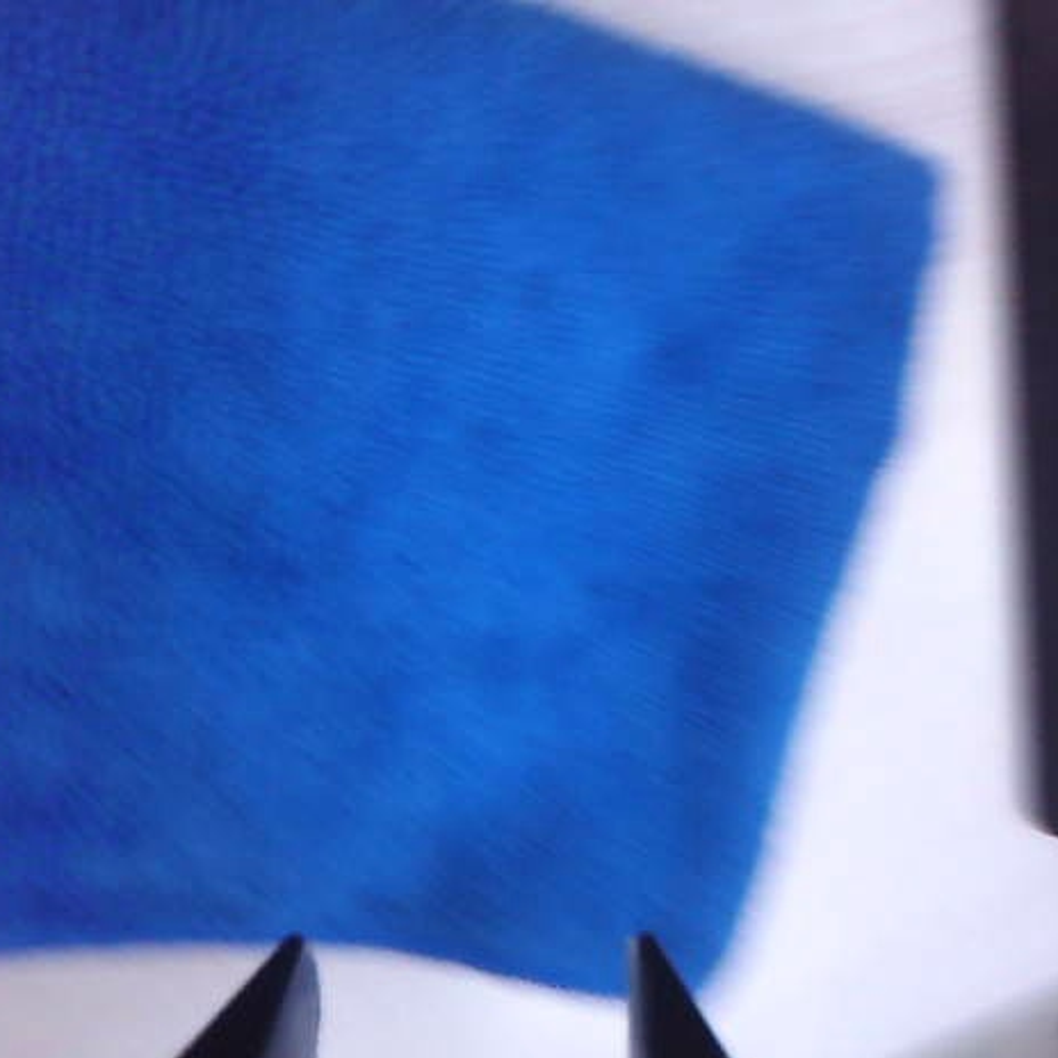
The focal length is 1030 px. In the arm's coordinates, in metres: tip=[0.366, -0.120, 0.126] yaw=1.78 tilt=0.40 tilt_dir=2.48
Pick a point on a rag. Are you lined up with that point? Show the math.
Rag: pixel (352, 454)
Where the gripper would land: (371, 627)
Gap right in the picture ~ -0.002 m
Gap up in the picture ~ 0.029 m
Picture right, in the arm's axes = (cos(yaw), sin(yaw)) = (cos(1.78), sin(1.78)) = (-0.208, 0.978)
Picture up, in the arm's axes = (-sin(yaw), cos(yaw)) = (-0.978, -0.208)
Move = gap right * picture right + gap up * picture up = -0.002 * (-0.208, 0.978) + 0.029 * (-0.978, -0.208) = (-0.028, -0.008) m
Target = tip + move = (0.366, -0.120) + (-0.028, -0.008) = (0.338, -0.128) m
Distance to move = sqrt((-0.028)**2 + (-0.008)**2) = 0.029 m
Lined up (within 0.02 m)? 0.029 >= 0.02, so no
